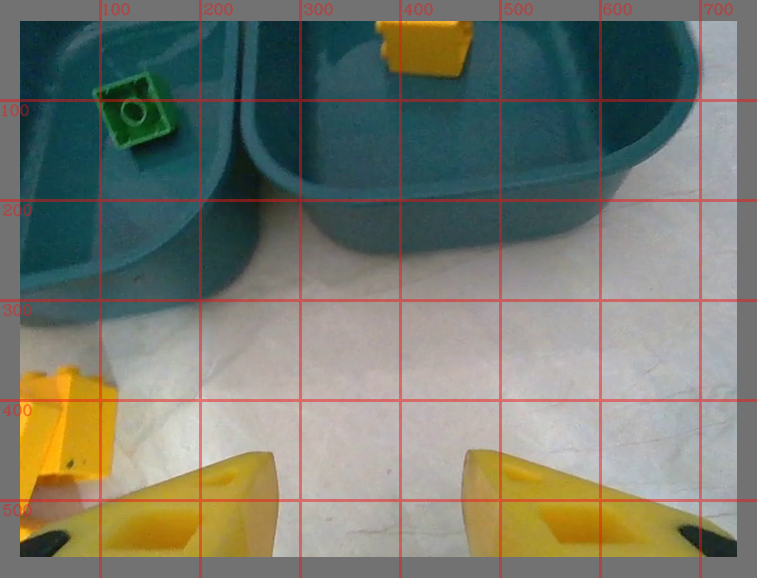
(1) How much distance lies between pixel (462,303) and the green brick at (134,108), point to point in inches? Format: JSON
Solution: {"value_in": 8.1}
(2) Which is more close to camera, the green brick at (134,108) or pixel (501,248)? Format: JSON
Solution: {"value": "pixel (501,248)"}
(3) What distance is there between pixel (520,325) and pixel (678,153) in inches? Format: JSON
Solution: {"value_in": 4.5}
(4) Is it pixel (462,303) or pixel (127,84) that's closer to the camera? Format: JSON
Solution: {"value": "pixel (462,303)"}
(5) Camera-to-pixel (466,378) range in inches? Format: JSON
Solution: {"value_in": 8.1}
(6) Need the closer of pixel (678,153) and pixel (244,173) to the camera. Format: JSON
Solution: {"value": "pixel (244,173)"}
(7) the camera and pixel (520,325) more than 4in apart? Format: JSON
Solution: {"value": true}
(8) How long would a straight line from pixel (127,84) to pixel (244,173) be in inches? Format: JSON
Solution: {"value_in": 4.6}
